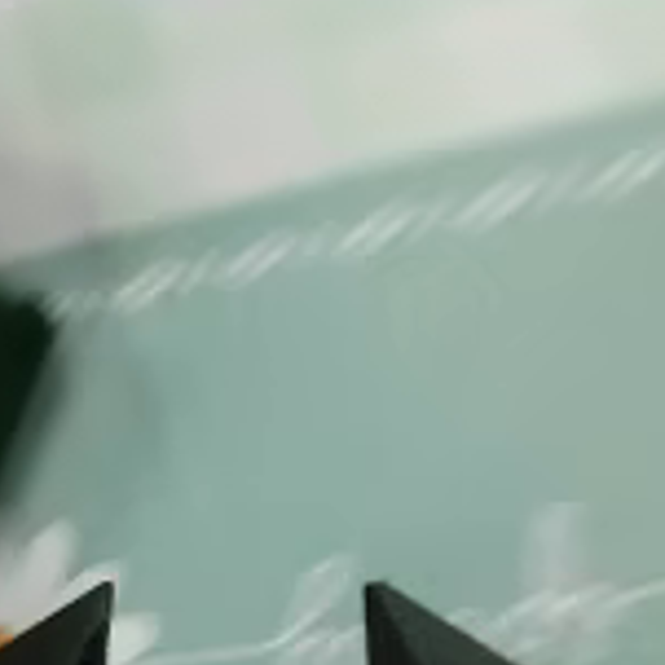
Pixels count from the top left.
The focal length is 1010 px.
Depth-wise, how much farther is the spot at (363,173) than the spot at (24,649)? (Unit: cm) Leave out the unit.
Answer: 15.2
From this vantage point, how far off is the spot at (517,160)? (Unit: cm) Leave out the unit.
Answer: 29.5
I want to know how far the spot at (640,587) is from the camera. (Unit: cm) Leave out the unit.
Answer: 28.0
